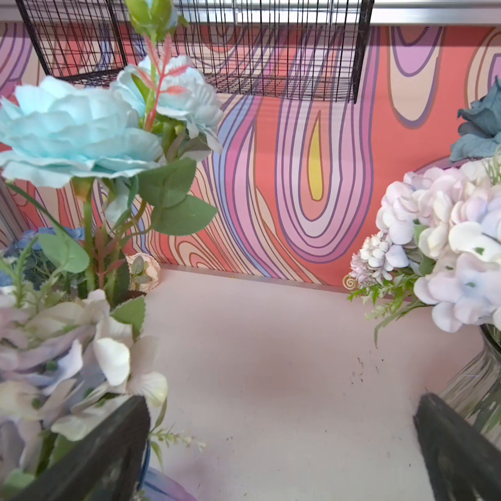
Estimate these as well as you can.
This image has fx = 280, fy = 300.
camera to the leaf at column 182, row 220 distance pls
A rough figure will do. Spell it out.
Eighteen centimetres.
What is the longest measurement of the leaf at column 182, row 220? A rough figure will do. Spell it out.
Four centimetres.
